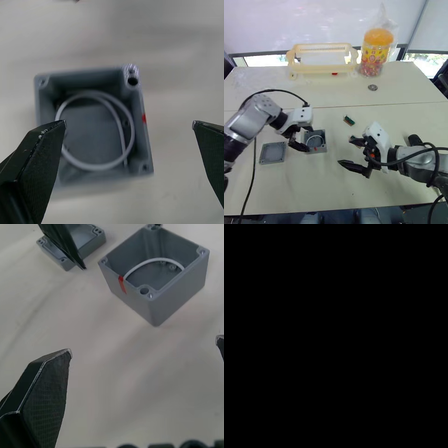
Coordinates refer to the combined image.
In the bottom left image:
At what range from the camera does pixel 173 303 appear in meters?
0.195

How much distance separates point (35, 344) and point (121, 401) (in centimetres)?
11.2

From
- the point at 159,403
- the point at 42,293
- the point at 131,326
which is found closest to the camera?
the point at 159,403

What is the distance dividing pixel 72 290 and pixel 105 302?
1.88 inches

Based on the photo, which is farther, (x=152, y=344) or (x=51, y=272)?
(x=51, y=272)

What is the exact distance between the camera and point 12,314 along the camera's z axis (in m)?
0.262

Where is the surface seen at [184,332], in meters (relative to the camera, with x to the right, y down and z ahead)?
(0.067, -0.003, 0.200)

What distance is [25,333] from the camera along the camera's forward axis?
0.243 meters

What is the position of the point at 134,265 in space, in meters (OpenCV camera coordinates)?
(0.025, -0.077, 0.238)

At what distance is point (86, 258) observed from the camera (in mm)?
286

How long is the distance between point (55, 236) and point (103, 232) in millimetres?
119

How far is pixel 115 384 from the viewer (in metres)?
0.187

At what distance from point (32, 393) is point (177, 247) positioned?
193 mm

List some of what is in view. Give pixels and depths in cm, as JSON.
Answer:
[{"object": "box", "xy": [156, 278], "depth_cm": 22.9}]

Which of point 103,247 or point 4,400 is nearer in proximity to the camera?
point 4,400

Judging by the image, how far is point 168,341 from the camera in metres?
0.198

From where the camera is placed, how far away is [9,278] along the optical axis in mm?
298

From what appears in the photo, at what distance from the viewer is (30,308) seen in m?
0.260
